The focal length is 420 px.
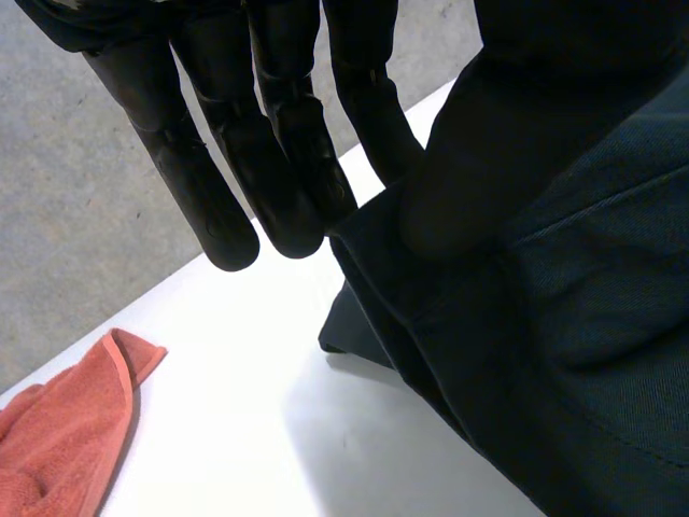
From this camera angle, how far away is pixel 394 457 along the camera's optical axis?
0.20 meters

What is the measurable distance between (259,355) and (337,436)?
0.384 ft

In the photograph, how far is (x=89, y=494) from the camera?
270 millimetres

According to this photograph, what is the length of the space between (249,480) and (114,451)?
134mm

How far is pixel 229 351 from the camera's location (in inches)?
13.66

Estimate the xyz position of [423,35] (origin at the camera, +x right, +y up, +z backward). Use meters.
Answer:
(0.138, 0.401, -0.740)

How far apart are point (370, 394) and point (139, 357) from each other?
0.27 metres

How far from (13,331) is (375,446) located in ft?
2.03

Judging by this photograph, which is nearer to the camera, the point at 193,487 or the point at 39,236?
the point at 193,487

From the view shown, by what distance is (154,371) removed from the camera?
0.39 meters

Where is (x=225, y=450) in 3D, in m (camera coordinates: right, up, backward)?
(-0.072, -0.113, -0.252)

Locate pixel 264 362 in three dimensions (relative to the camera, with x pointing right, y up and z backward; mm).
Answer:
(-59, -73, -309)

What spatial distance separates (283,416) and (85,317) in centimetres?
51.4

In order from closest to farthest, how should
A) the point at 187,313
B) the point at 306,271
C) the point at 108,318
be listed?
the point at 306,271, the point at 187,313, the point at 108,318

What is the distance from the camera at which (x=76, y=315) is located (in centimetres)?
62.0

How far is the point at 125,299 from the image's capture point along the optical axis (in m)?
0.64

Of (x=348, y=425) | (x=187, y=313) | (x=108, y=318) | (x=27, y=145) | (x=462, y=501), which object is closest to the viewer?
(x=462, y=501)

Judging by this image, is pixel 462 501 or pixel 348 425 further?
pixel 348 425

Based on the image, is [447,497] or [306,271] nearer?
[447,497]

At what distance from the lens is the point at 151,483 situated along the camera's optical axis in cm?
25.9

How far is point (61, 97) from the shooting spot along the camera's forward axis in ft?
1.81

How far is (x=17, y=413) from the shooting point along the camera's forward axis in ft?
1.25

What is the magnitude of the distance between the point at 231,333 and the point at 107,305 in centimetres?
36.9
